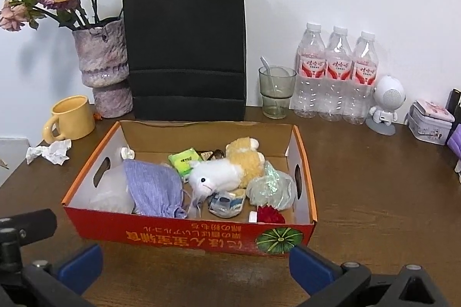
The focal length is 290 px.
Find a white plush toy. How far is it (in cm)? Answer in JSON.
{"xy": [216, 176], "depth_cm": 42.9}
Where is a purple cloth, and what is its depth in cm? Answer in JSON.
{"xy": [154, 188], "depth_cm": 41.2}
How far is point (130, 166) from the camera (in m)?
0.44
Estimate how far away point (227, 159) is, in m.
0.44
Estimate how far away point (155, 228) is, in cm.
35.4
